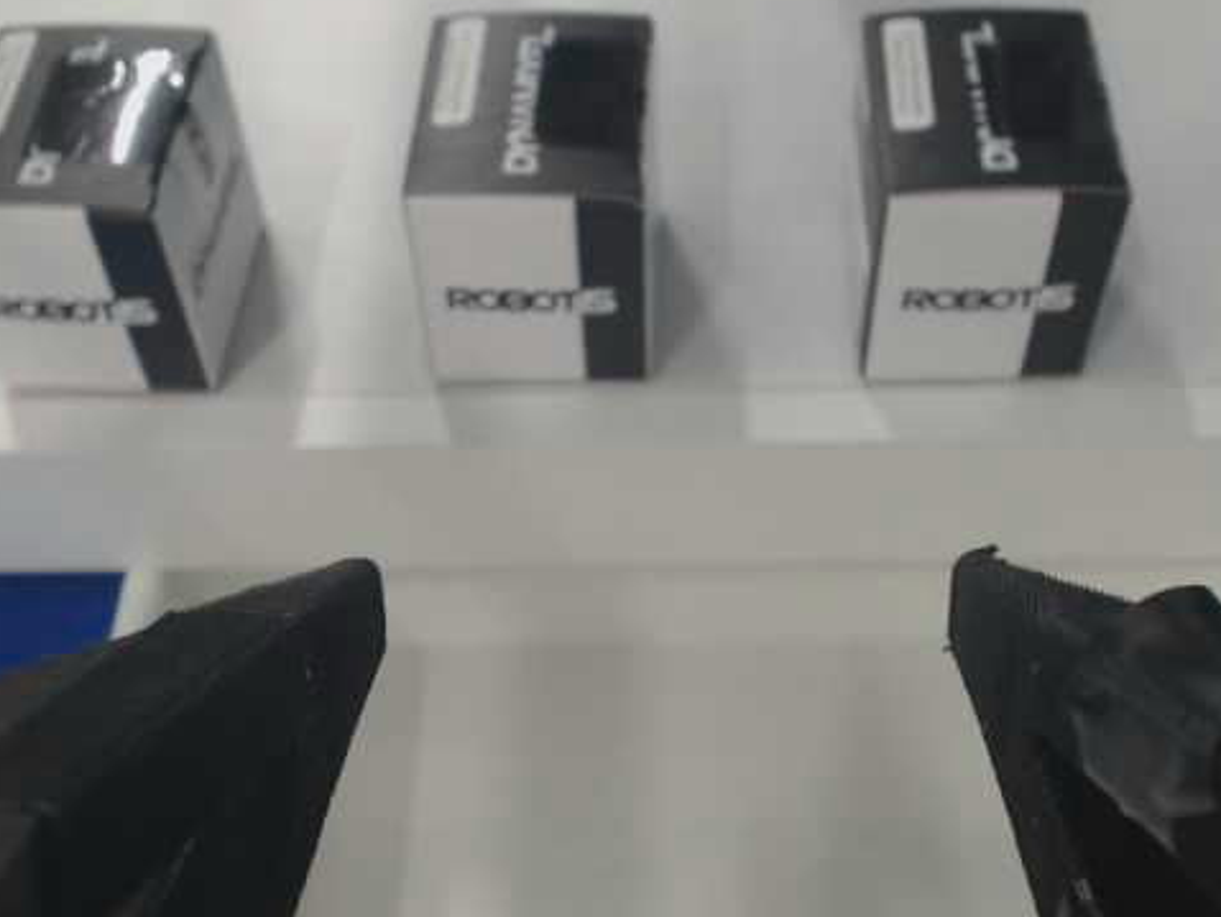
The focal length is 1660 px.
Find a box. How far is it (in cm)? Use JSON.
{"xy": [90, 200], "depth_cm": 32.4}
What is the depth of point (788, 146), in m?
0.413
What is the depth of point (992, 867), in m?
0.378
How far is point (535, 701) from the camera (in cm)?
40.7
